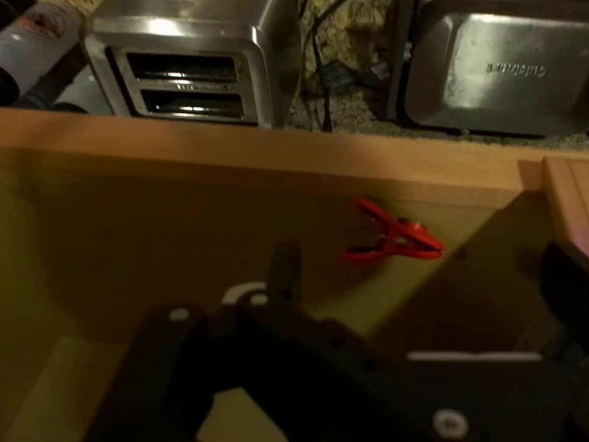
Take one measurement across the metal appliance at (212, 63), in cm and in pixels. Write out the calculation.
Physical size ≈ 29.3 cm
Opposite edges: (91, 63), (299, 63)
Size in the image = 299 - 91 = 208 px
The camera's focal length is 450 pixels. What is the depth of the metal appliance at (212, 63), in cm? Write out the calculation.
Depth = focal length * physical size / size in the image = 450 * 29.3 / 208 = 63.4 cm
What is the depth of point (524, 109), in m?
0.641
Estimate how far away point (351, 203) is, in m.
0.297
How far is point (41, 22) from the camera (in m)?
0.717
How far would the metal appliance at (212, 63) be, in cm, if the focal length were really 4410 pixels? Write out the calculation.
Depth = focal length * physical size / size in the image = 4410 * 29.3 / 208 = 621.2 cm
